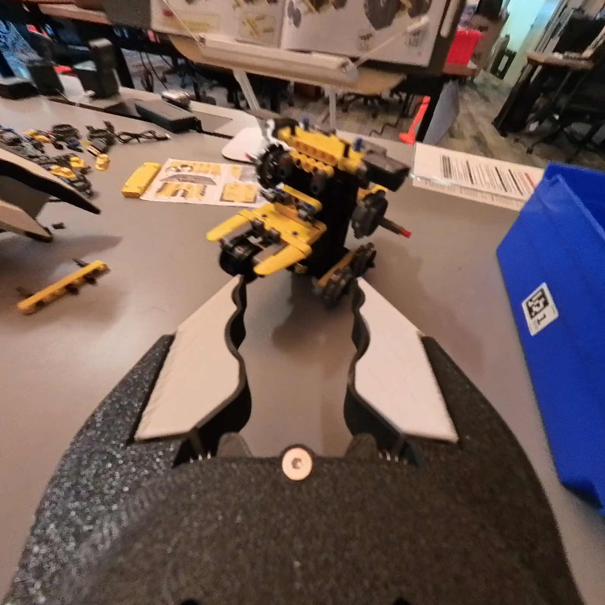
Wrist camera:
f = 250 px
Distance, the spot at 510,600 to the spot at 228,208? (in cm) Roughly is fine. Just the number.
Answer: 37
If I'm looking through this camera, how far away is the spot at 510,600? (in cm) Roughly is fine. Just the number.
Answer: 4
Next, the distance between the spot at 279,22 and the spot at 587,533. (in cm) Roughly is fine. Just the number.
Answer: 54
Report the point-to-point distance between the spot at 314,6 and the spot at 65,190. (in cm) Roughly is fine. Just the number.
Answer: 33
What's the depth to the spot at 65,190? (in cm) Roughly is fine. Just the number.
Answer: 25
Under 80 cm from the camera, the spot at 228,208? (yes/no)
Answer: Yes.
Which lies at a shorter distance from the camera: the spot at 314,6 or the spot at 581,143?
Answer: spot at 314,6
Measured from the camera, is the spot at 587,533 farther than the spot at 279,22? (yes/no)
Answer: No.
